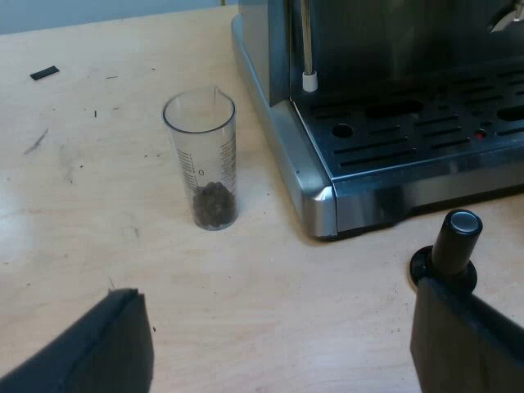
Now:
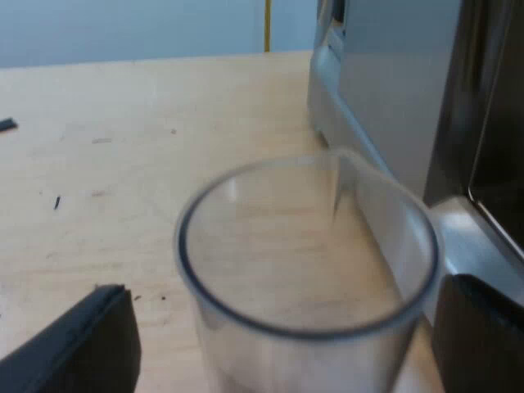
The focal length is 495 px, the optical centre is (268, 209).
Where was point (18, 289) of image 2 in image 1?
[87, 155]
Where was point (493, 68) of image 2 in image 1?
[287, 43]
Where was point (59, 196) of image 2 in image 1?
[95, 110]
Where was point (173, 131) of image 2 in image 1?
[153, 68]
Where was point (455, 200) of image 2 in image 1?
[283, 101]
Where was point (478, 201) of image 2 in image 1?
[293, 101]
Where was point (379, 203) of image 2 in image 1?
[259, 105]
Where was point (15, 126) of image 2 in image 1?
[58, 70]
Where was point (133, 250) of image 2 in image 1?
[140, 135]
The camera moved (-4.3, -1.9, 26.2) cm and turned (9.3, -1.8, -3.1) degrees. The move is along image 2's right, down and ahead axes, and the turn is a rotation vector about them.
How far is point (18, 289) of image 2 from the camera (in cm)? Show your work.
Match in image 1: (87, 155)
Lens distortion: small
Corrected for the turn = (87, 155) rotated by (-9.3, 1.8, 3.1) degrees = (106, 227)
Shift in x = 106 - 18 = 88 px
Pixels from centre = 106 - 268 = -162 px
Depth = (focal length · move right - pixels from centre · move ahead) / shift = (495 · (-4.3) - (-162) · 26.2) / 88 = (-2128.5 - (-4244.4)) / 88 = 2115.9 / 88 = 24.0 cm
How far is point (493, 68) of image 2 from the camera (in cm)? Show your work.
Match in image 1: (287, 43)
Lens distortion: small
Corrected for the turn = (287, 43) rotated by (-9.3, 1.8, 3.1) degrees = (308, 130)
Shift in x = 308 - 493 = -185 px
Pixels from centre = 308 - 268 = 40 px
Depth = (focal length · move right - pixels from centre · move ahead) / shift = (495 · (-4.3) - 40 · 26.2) / (-185) = (-2128.5 - 1048) / (-185) = -3176.5 / (-185) = 17.2 cm
